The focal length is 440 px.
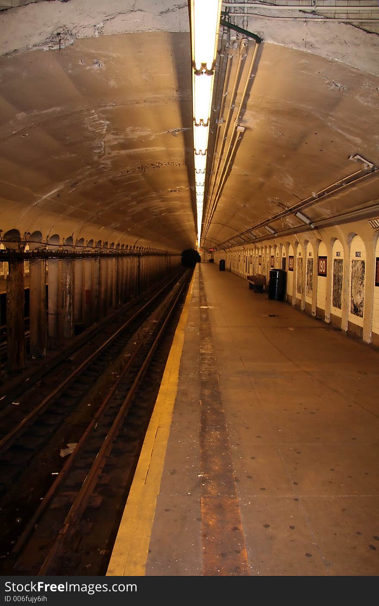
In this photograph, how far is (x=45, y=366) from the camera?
10312mm

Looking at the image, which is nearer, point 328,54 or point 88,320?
point 328,54

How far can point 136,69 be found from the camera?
17.3 feet

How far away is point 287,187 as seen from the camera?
10703 mm

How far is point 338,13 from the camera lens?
4652mm

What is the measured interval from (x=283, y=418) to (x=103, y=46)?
488cm

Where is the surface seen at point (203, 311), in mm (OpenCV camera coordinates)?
(514, 318, 16719)

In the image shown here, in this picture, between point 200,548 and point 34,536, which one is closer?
point 200,548

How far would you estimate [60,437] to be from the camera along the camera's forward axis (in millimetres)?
6867

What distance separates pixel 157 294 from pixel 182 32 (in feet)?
86.1

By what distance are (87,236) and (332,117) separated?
425 inches

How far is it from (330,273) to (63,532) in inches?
442

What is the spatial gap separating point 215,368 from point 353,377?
2.46m

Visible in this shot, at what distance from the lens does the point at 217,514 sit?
12.0 feet

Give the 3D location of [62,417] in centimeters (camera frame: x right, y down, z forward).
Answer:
(-218, 196, 757)

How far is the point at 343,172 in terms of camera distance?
7980 millimetres

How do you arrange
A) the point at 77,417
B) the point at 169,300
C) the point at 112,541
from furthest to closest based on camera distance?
the point at 169,300
the point at 77,417
the point at 112,541

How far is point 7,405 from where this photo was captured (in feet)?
25.8

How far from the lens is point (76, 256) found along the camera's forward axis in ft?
45.3

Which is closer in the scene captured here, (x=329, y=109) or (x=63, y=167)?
(x=329, y=109)

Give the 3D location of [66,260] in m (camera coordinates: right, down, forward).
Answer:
(-3.71, -1.30, 13.36)

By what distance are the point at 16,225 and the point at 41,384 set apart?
3.45m

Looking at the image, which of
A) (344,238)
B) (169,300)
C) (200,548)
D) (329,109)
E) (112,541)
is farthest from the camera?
(169,300)
